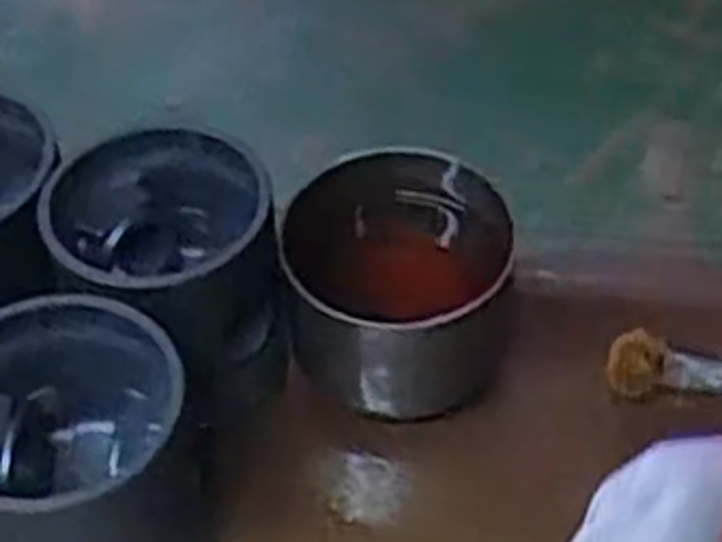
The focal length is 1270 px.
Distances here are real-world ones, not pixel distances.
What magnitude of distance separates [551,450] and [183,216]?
0.640 feet

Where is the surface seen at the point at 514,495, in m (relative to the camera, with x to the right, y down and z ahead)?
(0.068, 0.099, 0.557)

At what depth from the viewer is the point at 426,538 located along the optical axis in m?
0.546

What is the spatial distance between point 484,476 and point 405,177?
14.0cm

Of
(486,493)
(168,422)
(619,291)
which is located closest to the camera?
(168,422)

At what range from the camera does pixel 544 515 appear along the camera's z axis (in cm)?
54.8

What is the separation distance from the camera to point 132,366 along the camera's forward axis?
501mm

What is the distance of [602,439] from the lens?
0.572 m

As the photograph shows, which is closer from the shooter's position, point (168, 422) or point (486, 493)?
point (168, 422)

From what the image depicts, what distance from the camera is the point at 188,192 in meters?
0.560

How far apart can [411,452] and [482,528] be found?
0.049 m

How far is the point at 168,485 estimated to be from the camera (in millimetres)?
509

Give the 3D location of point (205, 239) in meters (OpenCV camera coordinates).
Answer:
(-0.070, -0.014, 0.574)

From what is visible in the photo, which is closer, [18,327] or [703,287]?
[18,327]

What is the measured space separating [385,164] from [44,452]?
0.196m

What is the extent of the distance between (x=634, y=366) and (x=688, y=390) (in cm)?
2.6

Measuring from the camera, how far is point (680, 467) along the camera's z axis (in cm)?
28.4

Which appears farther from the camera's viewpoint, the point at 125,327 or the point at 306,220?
the point at 306,220

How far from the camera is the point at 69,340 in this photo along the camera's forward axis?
0.488m

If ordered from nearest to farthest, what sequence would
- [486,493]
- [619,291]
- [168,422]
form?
1. [168,422]
2. [486,493]
3. [619,291]

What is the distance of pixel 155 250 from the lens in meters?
0.557

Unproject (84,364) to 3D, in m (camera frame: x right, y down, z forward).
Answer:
(-0.108, 0.037, 0.501)
